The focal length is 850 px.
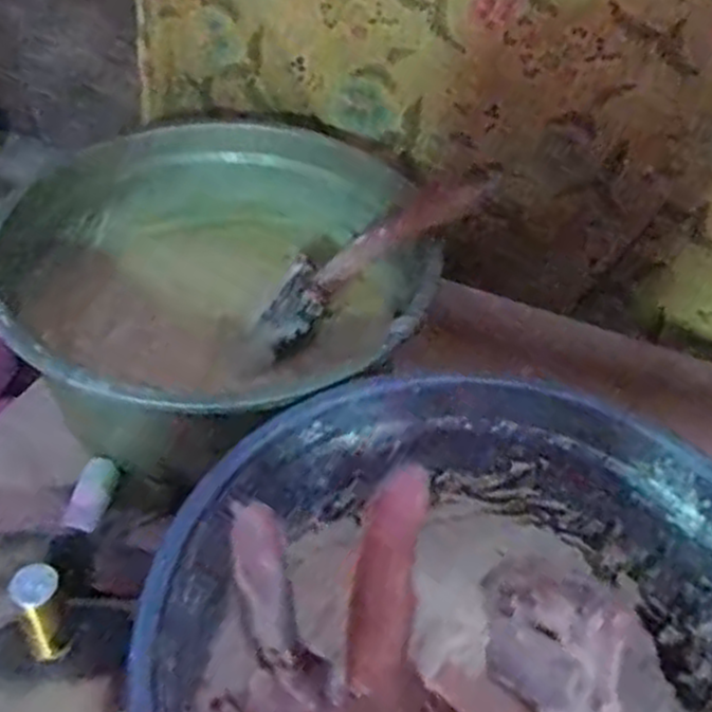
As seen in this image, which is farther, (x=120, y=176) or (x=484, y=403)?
(x=120, y=176)

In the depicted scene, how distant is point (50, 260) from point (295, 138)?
0.300 metres

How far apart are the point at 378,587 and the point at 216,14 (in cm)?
91.3

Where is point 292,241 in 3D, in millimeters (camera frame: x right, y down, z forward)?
(-72, -130, 947)

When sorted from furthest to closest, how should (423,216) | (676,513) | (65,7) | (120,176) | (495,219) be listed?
1. (65,7)
2. (495,219)
3. (120,176)
4. (423,216)
5. (676,513)

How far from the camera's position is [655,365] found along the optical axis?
0.922 m

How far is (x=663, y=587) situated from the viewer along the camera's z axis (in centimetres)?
66.4

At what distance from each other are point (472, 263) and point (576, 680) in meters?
0.819

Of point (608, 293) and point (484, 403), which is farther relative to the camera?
point (608, 293)

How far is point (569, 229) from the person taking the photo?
96.9 cm

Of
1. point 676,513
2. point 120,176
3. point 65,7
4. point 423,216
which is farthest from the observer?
point 65,7

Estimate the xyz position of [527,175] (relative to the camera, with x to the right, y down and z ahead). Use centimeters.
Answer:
(19.3, -20.5, 94.5)

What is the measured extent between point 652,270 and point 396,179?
12.12 inches

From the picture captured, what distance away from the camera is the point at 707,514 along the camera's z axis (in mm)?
611

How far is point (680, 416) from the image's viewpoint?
0.921 metres

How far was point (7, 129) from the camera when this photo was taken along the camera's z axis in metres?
1.433

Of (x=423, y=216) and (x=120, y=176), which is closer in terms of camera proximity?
(x=423, y=216)

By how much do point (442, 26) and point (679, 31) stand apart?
0.235 meters

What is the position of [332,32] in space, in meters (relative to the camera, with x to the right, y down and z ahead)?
(-0.026, -0.370, 0.938)

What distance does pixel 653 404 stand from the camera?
0.931 metres

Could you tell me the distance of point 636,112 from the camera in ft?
2.811

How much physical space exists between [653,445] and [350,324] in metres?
0.305

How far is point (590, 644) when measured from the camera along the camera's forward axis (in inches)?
10.83
